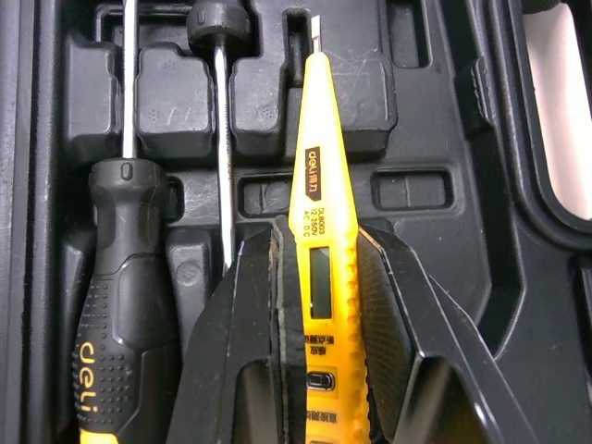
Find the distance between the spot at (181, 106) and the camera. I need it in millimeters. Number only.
104
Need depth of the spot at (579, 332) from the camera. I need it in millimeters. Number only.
111
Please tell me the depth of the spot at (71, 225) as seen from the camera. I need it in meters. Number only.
0.101
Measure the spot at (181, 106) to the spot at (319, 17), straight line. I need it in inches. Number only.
2.0
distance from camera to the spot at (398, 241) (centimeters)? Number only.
8.0
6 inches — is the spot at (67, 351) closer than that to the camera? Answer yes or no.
yes
